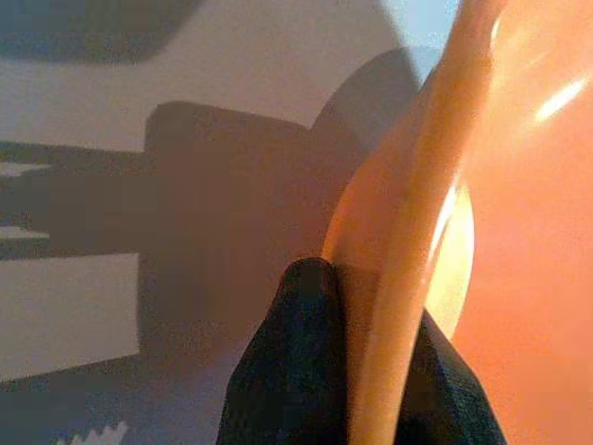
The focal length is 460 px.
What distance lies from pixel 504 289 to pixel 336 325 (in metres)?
0.128

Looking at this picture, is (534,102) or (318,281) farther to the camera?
(534,102)

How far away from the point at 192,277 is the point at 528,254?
13.5 centimetres

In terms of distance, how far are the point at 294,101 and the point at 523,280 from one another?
4.65 inches

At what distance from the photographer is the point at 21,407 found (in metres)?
0.084

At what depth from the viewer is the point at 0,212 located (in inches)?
3.15

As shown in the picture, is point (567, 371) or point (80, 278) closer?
point (80, 278)

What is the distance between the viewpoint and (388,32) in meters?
0.145

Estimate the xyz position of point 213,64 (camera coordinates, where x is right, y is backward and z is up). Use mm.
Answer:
(-18, -103, 35)

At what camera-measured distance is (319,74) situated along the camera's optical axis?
12.5 centimetres

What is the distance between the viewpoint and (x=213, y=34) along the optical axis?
0.338 ft

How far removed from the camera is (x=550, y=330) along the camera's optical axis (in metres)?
0.173

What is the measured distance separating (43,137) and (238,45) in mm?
48

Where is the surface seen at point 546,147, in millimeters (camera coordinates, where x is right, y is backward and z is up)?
(91, -164, 27)

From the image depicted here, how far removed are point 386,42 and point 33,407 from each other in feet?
0.441

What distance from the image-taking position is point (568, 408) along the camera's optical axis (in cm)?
16.3

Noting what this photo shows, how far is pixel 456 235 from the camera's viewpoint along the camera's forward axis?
16.9 cm

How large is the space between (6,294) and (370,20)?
120 mm

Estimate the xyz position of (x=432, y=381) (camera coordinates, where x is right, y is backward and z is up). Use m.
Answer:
(0.019, -0.062, -0.022)

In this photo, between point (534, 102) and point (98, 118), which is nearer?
point (98, 118)

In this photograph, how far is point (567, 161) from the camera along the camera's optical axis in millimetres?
167
